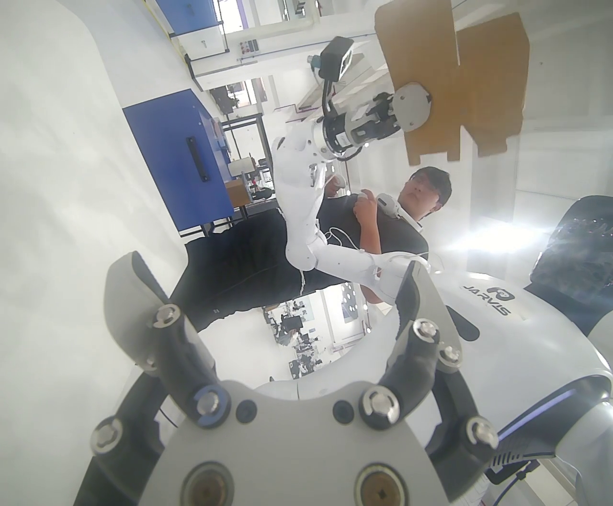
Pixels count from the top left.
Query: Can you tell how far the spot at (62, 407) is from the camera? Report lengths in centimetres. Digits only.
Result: 20.5
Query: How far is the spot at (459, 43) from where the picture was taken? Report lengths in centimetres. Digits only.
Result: 24.4
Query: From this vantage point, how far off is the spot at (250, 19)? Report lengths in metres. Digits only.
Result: 4.953
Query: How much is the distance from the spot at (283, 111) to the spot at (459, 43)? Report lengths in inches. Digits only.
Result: 306.2
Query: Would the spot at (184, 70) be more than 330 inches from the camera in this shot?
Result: no
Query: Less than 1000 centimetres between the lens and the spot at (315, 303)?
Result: yes
